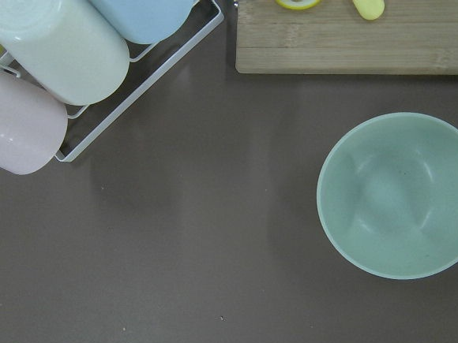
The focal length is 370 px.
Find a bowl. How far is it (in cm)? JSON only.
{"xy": [404, 196], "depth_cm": 35.1}
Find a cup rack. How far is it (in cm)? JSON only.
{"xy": [152, 61], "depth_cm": 38.0}
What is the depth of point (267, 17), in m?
0.349
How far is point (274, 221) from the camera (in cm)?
37.3
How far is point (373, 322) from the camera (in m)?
0.362
